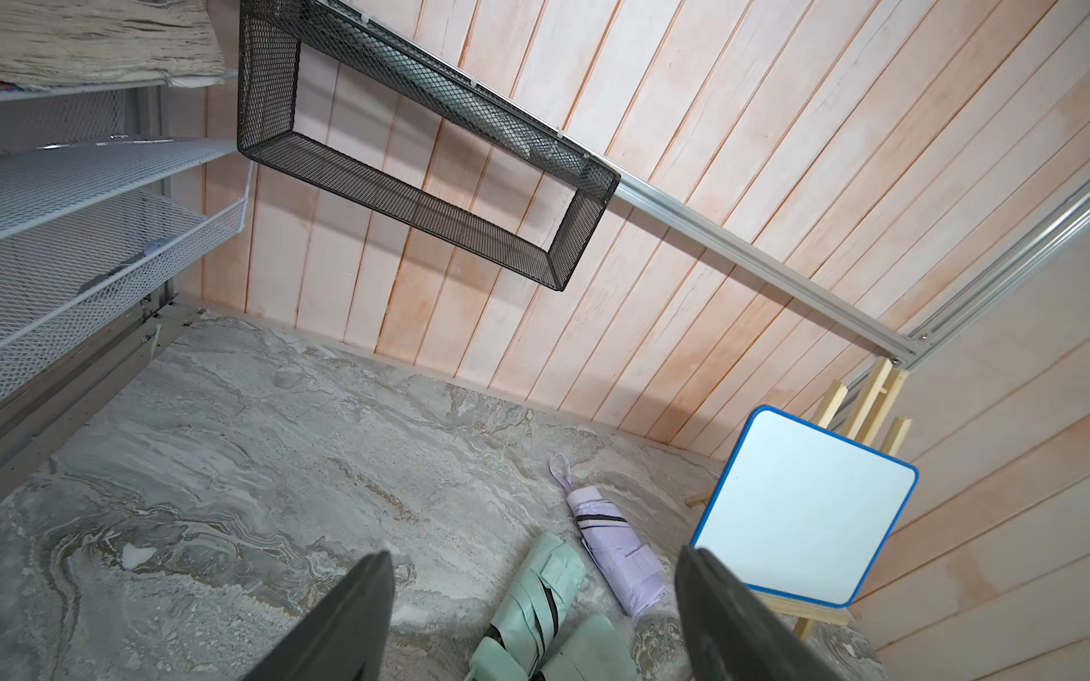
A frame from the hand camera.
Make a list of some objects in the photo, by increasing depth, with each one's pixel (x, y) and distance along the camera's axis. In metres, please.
green folded umbrella: [535, 606]; 0.390 m
small whiteboard: [800, 509]; 0.470 m
purple folded umbrella: [630, 567]; 0.472 m
wooden easel: [873, 404]; 0.478 m

